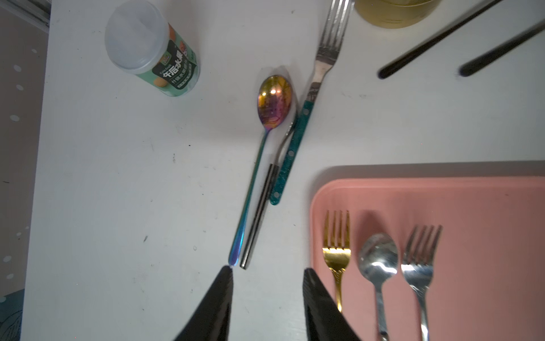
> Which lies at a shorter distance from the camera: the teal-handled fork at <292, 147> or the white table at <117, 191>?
teal-handled fork
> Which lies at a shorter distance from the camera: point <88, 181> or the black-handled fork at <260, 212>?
black-handled fork at <260, 212>
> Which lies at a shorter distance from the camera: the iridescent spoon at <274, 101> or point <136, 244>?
iridescent spoon at <274, 101>
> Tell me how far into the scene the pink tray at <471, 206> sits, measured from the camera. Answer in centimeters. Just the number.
18.3
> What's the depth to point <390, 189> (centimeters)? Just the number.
19.7
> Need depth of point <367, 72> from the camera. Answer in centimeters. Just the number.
21.0
